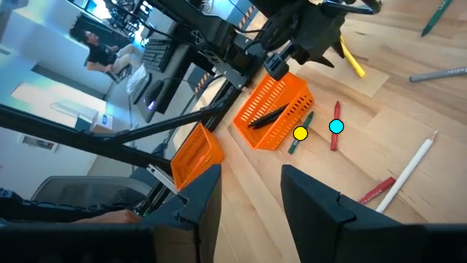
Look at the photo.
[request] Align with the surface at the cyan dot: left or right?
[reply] Right.
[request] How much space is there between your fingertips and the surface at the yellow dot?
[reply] About 34.7cm.
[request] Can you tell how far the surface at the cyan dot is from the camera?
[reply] About 38.8cm.
